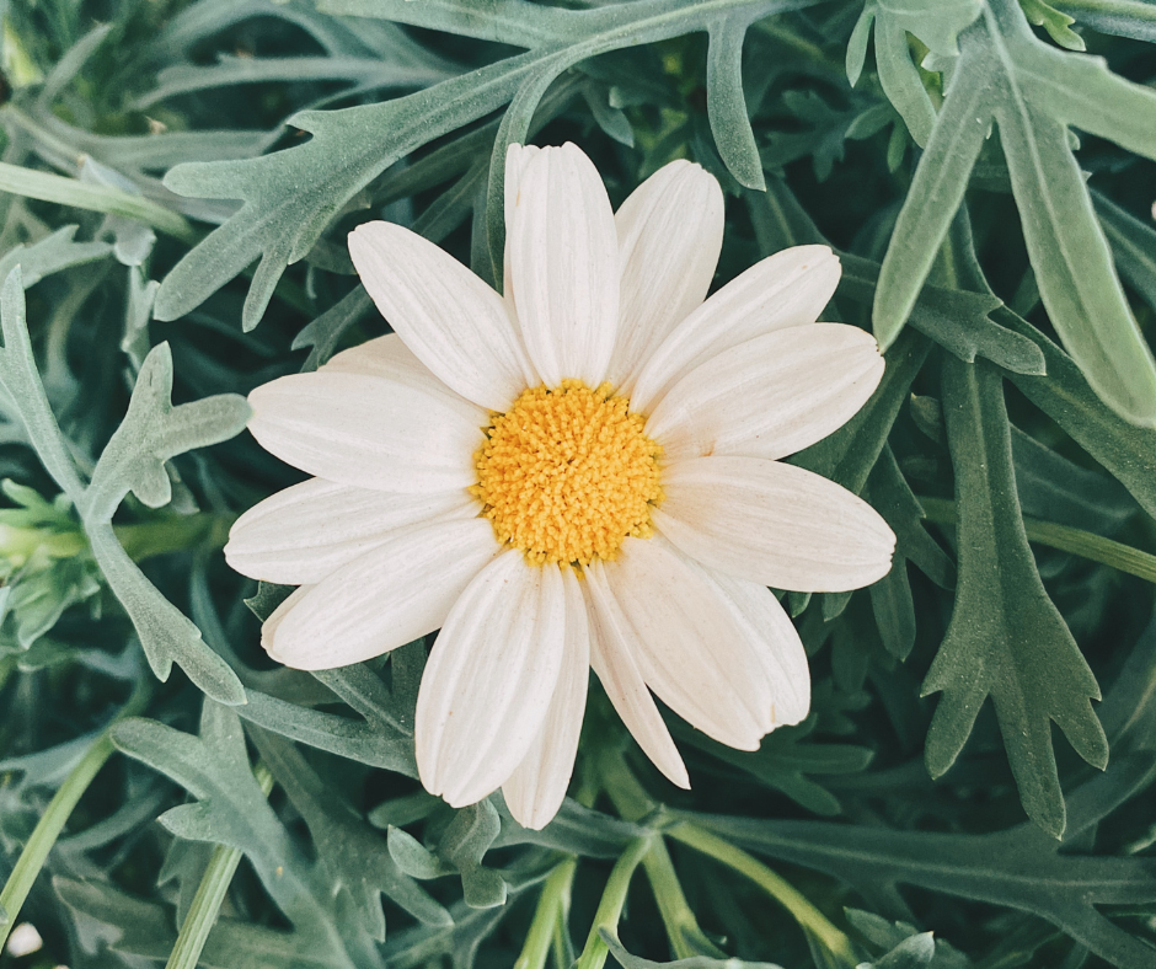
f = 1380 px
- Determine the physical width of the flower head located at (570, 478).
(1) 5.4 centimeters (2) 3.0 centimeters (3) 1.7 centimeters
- 1
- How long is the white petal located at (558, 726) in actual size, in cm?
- 2.1 centimeters.
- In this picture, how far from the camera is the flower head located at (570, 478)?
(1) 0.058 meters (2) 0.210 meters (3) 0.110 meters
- 3
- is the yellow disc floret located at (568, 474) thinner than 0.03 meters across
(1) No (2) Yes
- 2
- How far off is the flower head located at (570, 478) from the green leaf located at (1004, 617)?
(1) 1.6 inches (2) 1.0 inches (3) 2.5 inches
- 1
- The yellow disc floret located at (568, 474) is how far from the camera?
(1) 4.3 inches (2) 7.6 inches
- 1
